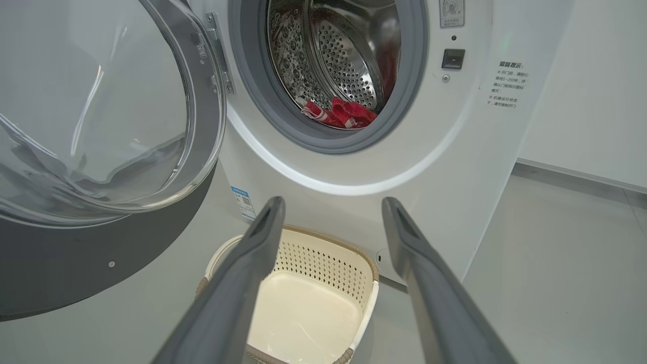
distance from camera to pixel (183, 276)?
Answer:
~0.589 m
Along the viewing direction, how far away is pixel (395, 329)?
Answer:
~0.468 m
Which one is deeper in the image, pixel (298, 312) or pixel (465, 21)?
Answer:
pixel (298, 312)
